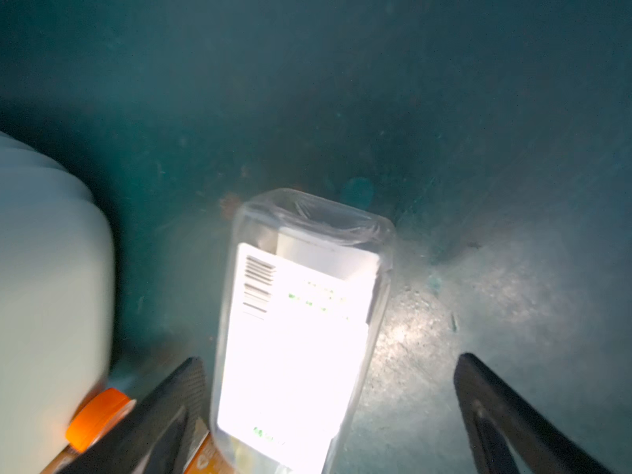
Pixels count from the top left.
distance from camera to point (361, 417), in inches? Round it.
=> Approximately 6 inches.
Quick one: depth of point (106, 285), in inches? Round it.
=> About 7 inches from the camera.
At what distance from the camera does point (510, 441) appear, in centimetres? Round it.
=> Maybe 7 centimetres.
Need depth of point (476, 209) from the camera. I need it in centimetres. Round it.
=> Around 11 centimetres.
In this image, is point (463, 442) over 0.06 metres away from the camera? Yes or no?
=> Yes
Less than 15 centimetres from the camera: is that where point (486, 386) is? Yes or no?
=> Yes
